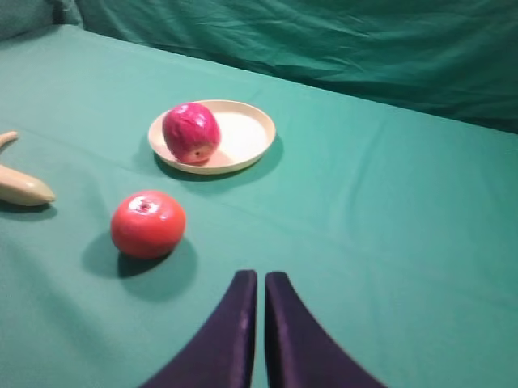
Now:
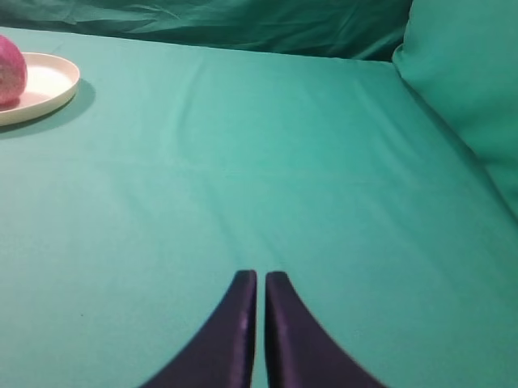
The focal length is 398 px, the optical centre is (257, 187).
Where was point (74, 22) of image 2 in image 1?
[274, 64]
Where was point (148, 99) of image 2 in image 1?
[327, 163]
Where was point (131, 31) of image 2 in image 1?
[320, 78]
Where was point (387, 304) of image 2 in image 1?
out of view
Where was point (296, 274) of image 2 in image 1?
out of view
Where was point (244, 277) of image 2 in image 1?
on the gripper
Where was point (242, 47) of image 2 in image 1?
[424, 107]
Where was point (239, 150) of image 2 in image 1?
[404, 243]
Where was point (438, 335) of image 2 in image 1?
out of view
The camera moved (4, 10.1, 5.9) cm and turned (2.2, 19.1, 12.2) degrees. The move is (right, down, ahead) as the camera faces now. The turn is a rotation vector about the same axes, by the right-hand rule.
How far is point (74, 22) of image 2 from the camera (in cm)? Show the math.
Same point in image 1: (274, 64)
Lens distortion: small
With the camera's turn undone = (274, 64) rotated by (-2.2, -19.1, -12.2) degrees = (113, 88)
Shift in y = 88 - 22 = 66 px
Pixels from centre = 88 - 187 = -99 px
Depth = (focal length * move down - pixels from centre * move ahead) / shift = (398 * 10.1 - (-99) * 5.9) / 66 = (4019.8 - (-584.1)) / 66 = 4603.9 / 66 = 69.8 cm
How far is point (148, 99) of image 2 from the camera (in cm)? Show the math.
Same point in image 1: (327, 163)
Lens distortion: small
With the camera's turn undone = (327, 163) rotated by (-2.2, -19.1, -12.2) degrees = (189, 178)
Shift in y = 178 - 99 = 79 px
Pixels from centre = 178 - 187 = -9 px
Depth = (focal length * move down - pixels from centre * move ahead) / shift = (398 * 10.1 - (-9) * 5.9) / 79 = (4019.8 - (-53.1)) / 79 = 4072.9 / 79 = 51.6 cm
